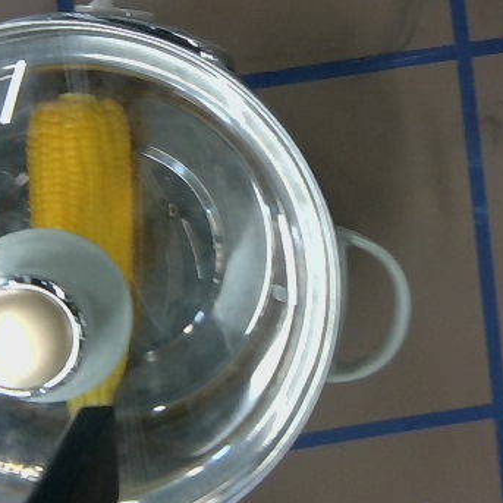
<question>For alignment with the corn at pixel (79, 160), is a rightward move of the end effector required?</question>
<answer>No</answer>
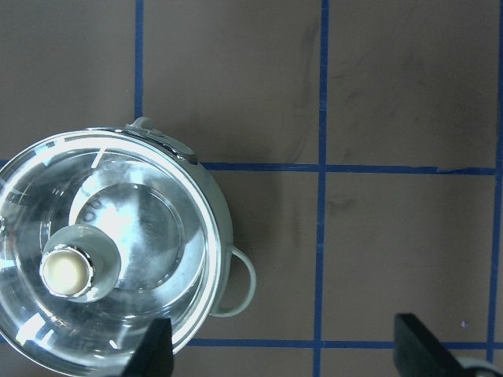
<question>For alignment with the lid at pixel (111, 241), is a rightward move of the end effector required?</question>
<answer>No</answer>
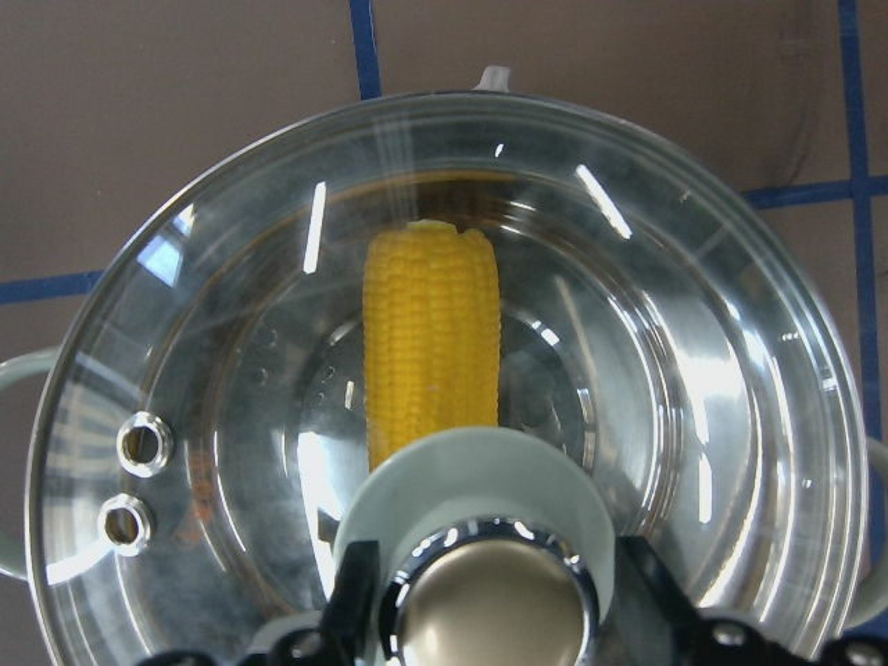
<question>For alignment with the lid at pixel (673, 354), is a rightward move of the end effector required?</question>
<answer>Yes</answer>
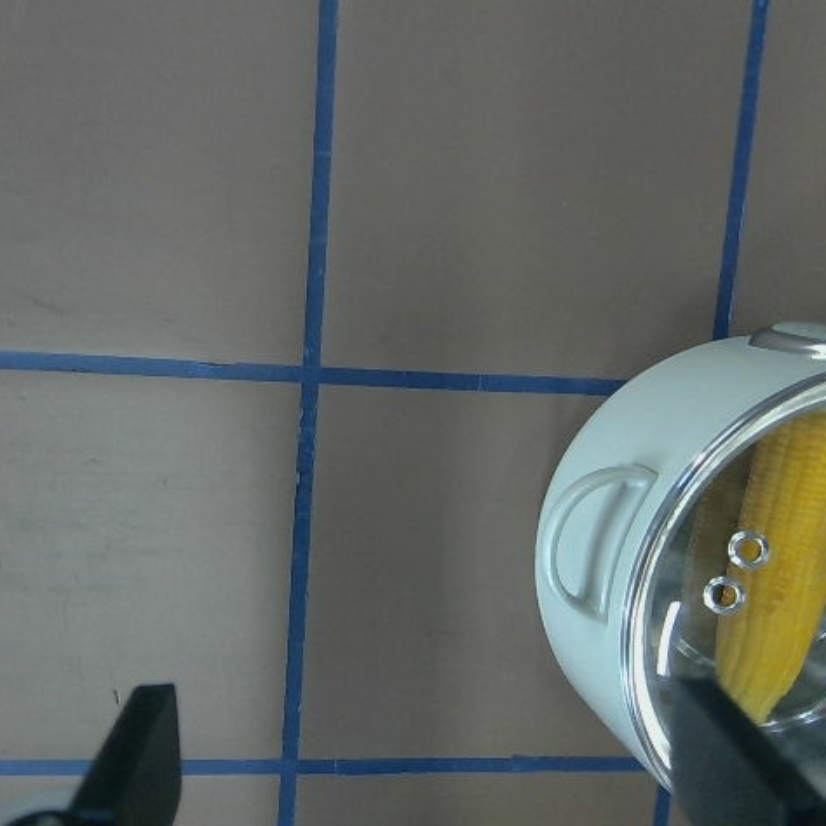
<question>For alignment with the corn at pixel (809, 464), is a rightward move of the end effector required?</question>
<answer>Yes</answer>
